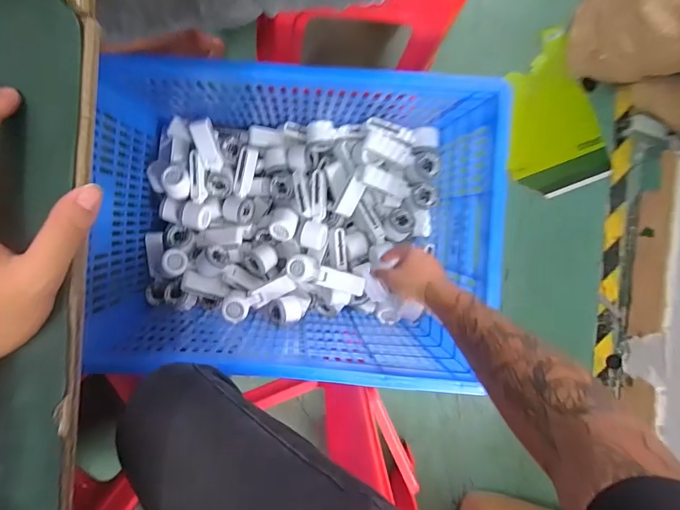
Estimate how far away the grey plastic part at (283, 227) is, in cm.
84.7
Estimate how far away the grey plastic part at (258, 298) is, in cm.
83.7
